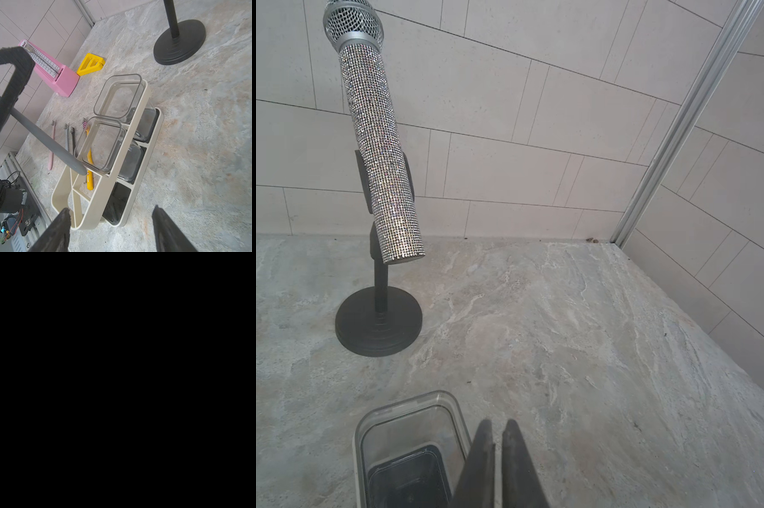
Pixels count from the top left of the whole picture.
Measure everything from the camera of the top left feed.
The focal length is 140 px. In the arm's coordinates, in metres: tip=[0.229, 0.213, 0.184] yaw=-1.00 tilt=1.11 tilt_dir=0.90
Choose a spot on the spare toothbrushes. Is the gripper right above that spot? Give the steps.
Spare toothbrushes: at (66, 132)
Going straight down, the gripper lands at: (173, 222)
Offset right in the image ~ -0.286 m
Offset up in the image ~ 0.241 m
Image right, in the arm's axes = (cos(yaw), sin(yaw)) = (cos(-1.00), sin(-1.00)) = (0.540, -0.841)
Image up, in the arm's axes = (-sin(yaw), cos(yaw)) = (0.841, 0.540)
Move = offset right * image right + offset up * image up = -0.286 * (0.540, -0.841) + 0.241 * (0.841, 0.540) = (0.048, 0.371) m
New position = tip + move = (0.229, 0.213) + (0.048, 0.371) = (0.277, 0.584) m
Distance to move = sqrt(0.048**2 + 0.371**2) = 0.374 m
Lined up (within 0.02 m)? 0.374 >= 0.02, so no
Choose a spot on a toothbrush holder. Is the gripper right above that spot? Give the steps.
Toothbrush holder: at (91, 207)
Going straight down, the gripper lands at: (173, 222)
Offset right in the image ~ -0.075 m
Offset up in the image ~ 0.013 m
Image right, in the arm's axes = (cos(yaw), sin(yaw)) = (cos(-1.00), sin(-1.00)) = (0.540, -0.841)
Image up, in the arm's axes = (-sin(yaw), cos(yaw)) = (0.841, 0.540)
Move = offset right * image right + offset up * image up = -0.075 * (0.540, -0.841) + 0.013 * (0.841, 0.540) = (-0.030, 0.070) m
New position = tip + move = (0.229, 0.213) + (-0.030, 0.070) = (0.199, 0.283) m
Distance to move = sqrt((-0.030)**2 + 0.070**2) = 0.076 m
Lined up (within 0.02 m)? 0.076 >= 0.02, so no
